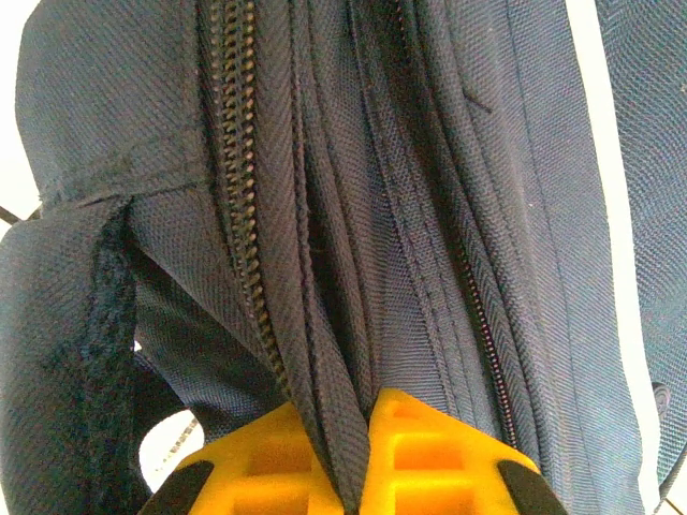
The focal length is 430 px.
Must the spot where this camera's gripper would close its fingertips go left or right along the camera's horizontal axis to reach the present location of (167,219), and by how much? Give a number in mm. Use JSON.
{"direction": "left", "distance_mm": 30}

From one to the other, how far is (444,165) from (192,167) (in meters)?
0.048

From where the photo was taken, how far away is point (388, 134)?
0.084 m

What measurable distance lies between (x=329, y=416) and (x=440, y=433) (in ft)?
0.066

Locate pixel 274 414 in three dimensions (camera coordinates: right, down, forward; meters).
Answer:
(-0.012, 0.028, 0.078)

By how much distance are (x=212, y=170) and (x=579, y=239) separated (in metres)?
0.093

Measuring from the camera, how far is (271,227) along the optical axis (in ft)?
0.218

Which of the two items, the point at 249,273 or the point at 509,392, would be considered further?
the point at 509,392

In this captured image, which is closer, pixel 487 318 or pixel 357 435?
pixel 357 435

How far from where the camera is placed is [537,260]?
0.326ft

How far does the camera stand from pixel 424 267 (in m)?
0.090

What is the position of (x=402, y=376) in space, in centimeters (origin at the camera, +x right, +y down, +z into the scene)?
(1.3, 2.6, 9.4)

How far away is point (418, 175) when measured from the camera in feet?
0.283

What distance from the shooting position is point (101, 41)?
2.62 inches

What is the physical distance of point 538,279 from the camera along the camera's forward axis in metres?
0.100

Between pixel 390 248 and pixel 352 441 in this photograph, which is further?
pixel 390 248

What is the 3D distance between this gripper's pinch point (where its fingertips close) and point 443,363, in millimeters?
25

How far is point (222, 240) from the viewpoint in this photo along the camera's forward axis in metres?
0.070

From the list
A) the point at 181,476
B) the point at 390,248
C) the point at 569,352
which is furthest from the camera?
the point at 569,352

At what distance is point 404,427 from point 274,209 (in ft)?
0.141

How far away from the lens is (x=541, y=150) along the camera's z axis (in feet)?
0.325

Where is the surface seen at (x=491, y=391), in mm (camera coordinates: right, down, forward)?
(36, 32, 103)

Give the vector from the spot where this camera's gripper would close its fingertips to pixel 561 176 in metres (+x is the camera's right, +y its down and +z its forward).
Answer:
(0.053, -0.055, 0.010)

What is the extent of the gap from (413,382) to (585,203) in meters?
0.064

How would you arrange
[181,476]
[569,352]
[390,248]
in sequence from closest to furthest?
[181,476]
[390,248]
[569,352]

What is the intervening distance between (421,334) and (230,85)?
0.062m
